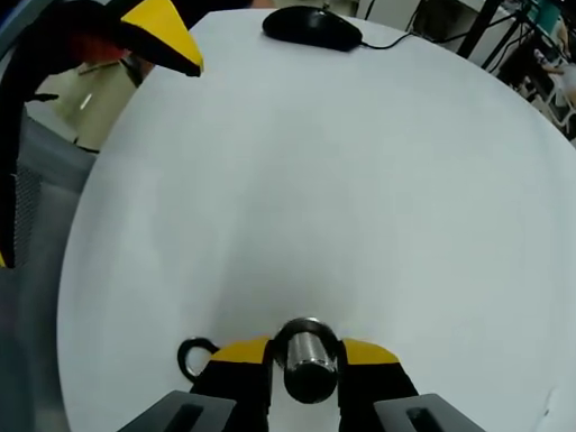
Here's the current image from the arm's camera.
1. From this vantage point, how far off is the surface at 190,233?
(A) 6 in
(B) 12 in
A
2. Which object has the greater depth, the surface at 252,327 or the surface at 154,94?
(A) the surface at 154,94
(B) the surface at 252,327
A
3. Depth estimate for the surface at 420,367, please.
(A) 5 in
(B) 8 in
A
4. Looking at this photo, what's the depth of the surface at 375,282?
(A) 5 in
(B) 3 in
A
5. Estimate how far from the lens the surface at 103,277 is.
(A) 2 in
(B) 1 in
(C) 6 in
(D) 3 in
C
